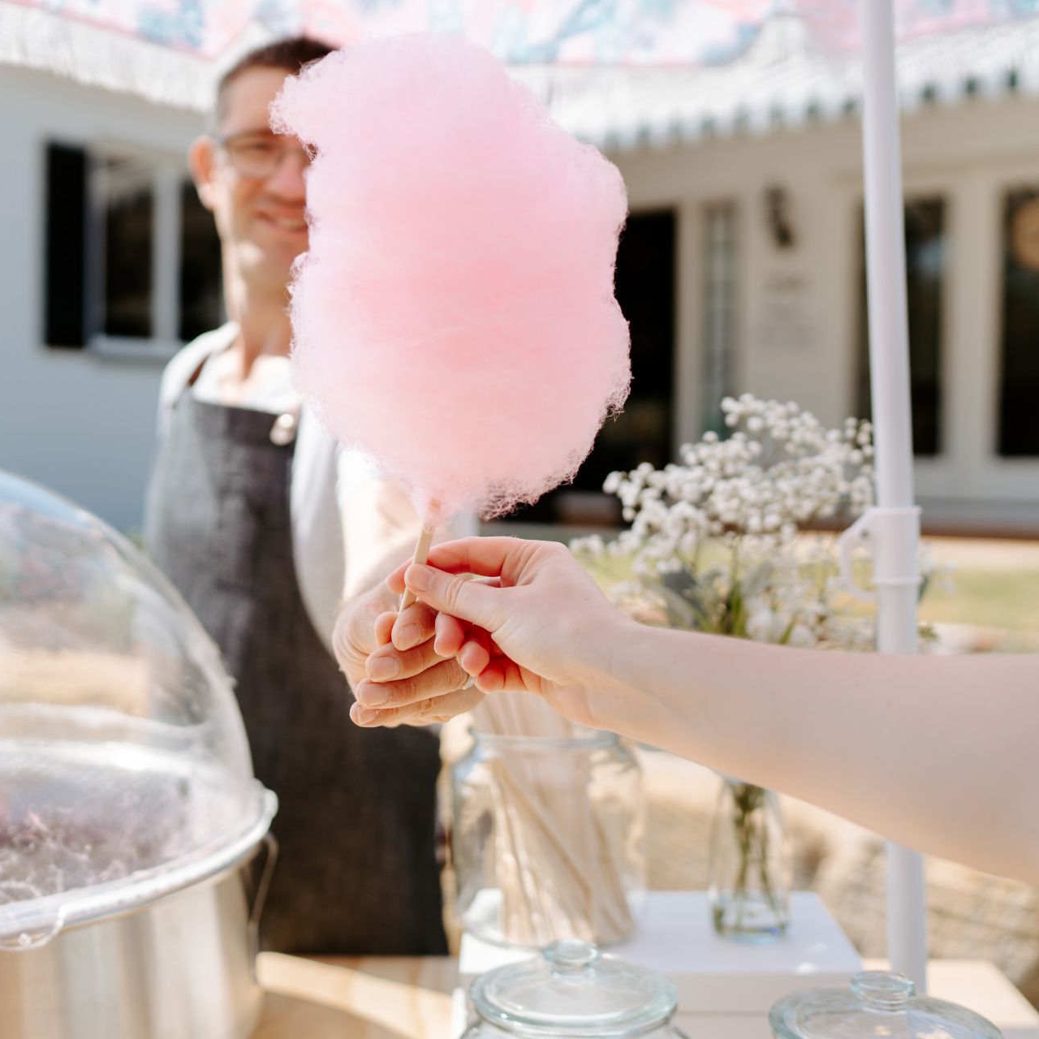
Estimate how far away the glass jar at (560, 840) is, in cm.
145.8
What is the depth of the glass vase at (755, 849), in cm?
152.3
